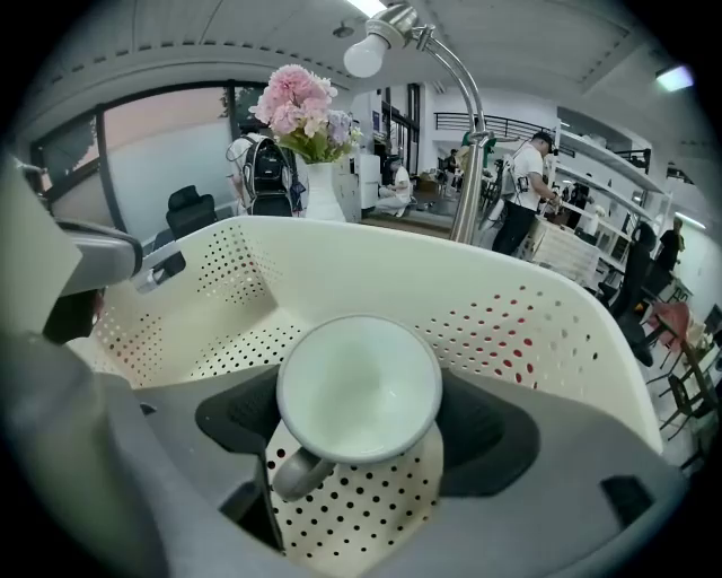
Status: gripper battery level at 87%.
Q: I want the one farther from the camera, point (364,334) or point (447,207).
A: point (447,207)
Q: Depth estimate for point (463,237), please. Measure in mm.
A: 239 millimeters
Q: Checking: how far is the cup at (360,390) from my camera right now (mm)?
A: 72 millimeters
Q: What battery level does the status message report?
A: The reported gripper battery level is 87%.
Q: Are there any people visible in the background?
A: Yes, there are.
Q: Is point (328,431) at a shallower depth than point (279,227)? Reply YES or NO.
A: YES
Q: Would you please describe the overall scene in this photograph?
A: A gripper holds a pale cup above a cream-coloured basket with many small holes. Behind the basket are a vase of pink flowers and a metal lamp with a bulb. Several people, chairs and shelves are visible in the large room beyond.
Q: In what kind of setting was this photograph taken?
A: A large indoor workspace.
